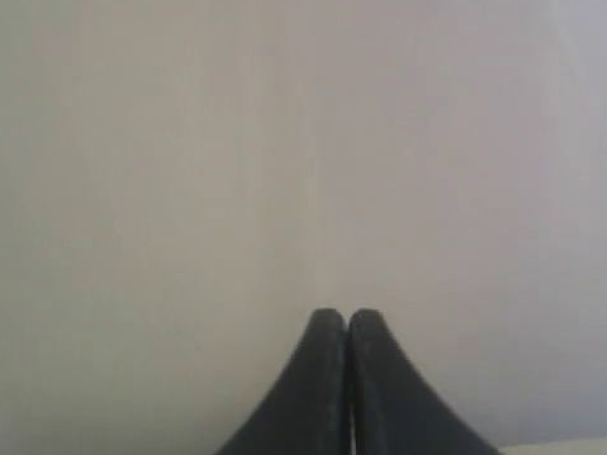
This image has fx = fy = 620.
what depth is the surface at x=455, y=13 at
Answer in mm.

694 millimetres

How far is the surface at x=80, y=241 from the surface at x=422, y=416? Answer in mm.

816 millimetres

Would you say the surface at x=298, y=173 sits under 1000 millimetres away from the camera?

yes

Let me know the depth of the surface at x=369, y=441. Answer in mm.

81 millimetres

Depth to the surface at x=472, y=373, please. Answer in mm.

843 millimetres

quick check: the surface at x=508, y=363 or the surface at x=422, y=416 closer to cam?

the surface at x=422, y=416

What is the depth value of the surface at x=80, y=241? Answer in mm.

840 millimetres

